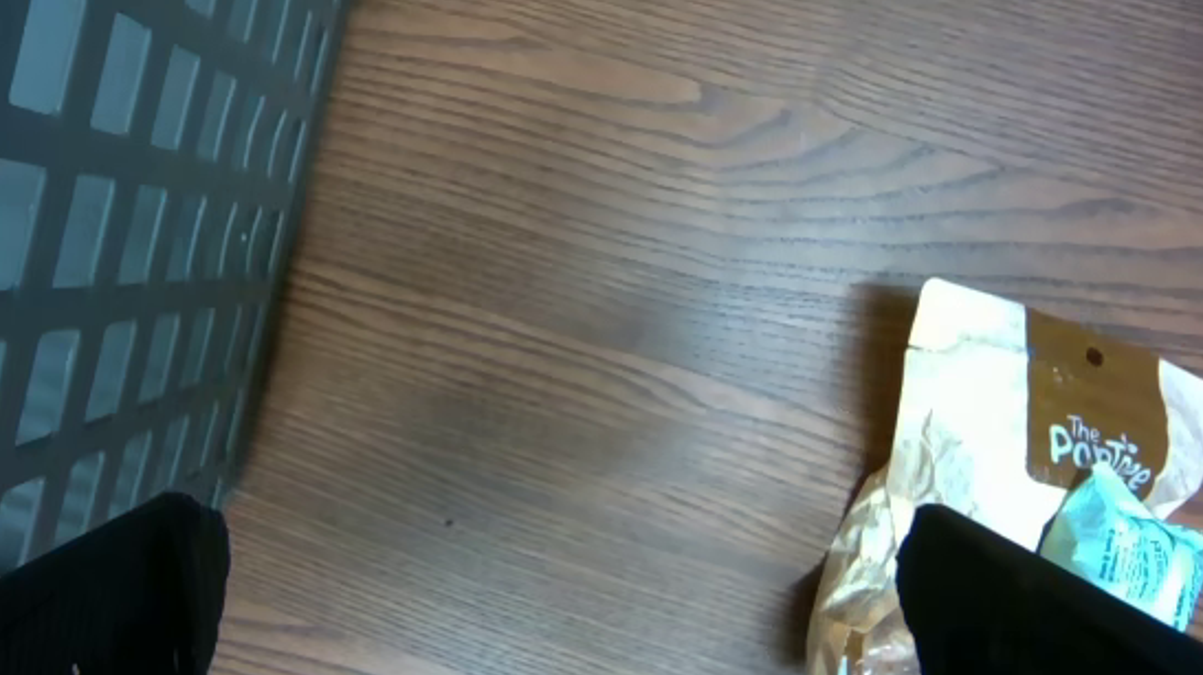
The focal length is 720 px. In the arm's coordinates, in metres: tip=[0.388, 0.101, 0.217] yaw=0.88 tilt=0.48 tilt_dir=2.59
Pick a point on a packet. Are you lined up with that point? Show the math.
Packet: pixel (1039, 401)
Spot straight below the gripper: (586, 368)
Offset right in the image ≈ 0.165 m
Offset up in the image ≈ -0.005 m
Image right, in the arm's axes = (cos(yaw), sin(yaw)) = (cos(0.88), sin(0.88)) = (0.637, 0.771)
Image up, in the arm's axes = (-sin(yaw), cos(yaw)) = (-0.771, 0.637)
Move = offset right * image right + offset up * image up = 0.165 * (0.637, 0.771) + (-0.005) * (-0.771, 0.637) = (0.109, 0.124) m
Target = tip + move = (0.388, 0.101) + (0.109, 0.124) = (0.497, 0.225) m
Length of the move = sqrt(0.109^2 + 0.124^2) = 0.165 m
Lined up (within 0.02 m)? 0.165 >= 0.02, so no
